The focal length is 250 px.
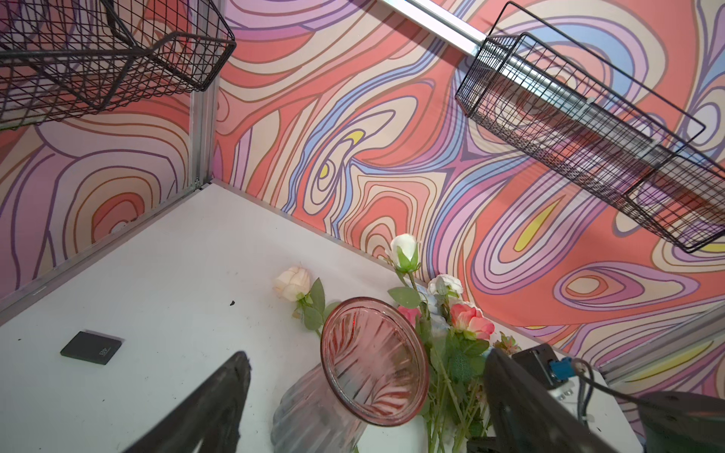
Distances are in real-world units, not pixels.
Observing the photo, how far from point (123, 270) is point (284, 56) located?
16.95 inches

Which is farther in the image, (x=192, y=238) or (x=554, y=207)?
(x=554, y=207)

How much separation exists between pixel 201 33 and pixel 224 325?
1.553ft

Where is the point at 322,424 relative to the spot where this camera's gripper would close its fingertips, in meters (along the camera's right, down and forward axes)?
(-0.040, 0.130, 0.147)

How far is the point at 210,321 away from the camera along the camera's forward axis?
37.8cm

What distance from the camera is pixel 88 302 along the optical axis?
1.096 feet

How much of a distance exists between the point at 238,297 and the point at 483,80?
543 millimetres

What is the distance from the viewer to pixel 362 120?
0.516 m

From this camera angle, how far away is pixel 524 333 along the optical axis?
0.708 m

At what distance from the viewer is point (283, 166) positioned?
58.9 cm

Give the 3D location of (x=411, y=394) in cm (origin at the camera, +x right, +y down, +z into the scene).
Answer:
(3.8, 13.1, 20.6)

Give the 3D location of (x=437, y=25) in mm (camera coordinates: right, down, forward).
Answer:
(113, -286, 391)

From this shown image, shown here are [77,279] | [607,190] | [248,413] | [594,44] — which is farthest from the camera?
[607,190]

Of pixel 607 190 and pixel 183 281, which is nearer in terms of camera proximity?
pixel 183 281

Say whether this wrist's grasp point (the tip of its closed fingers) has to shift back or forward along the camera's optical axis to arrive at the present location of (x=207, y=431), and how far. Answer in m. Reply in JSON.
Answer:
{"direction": "back", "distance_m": 0.023}

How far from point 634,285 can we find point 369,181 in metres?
0.663

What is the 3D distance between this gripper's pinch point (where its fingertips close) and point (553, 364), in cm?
21.6

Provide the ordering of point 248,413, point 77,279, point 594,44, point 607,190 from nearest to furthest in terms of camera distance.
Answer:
point 248,413, point 77,279, point 594,44, point 607,190

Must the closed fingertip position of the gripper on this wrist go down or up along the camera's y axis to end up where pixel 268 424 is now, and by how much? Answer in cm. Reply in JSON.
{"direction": "down", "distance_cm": 19.0}

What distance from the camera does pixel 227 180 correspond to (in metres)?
0.629

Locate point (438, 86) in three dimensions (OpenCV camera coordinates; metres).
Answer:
(0.135, -0.235, 0.467)

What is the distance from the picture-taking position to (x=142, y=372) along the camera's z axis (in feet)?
1.008

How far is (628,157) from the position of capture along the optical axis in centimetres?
43.6

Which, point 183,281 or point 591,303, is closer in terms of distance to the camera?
point 183,281

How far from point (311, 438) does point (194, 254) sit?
13.70 inches

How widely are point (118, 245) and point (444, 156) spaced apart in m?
0.598

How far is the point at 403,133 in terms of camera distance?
1.693ft
